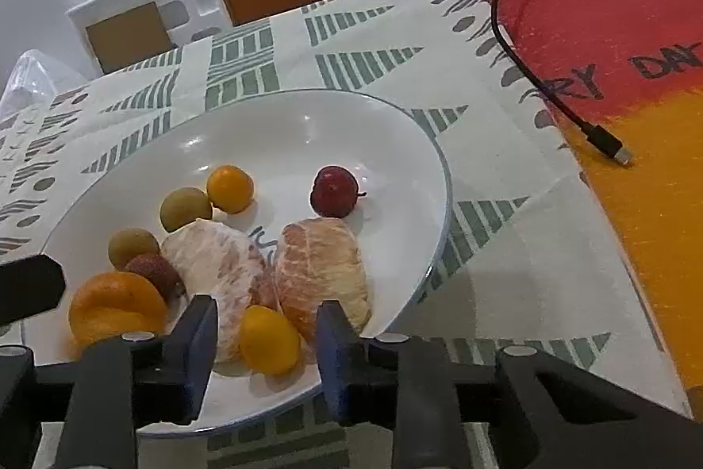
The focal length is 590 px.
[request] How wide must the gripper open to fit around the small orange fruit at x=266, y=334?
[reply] 2.3 cm
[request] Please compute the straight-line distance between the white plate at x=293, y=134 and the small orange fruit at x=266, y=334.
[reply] 13.2 cm
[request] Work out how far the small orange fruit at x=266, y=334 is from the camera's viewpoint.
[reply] 21.6 cm
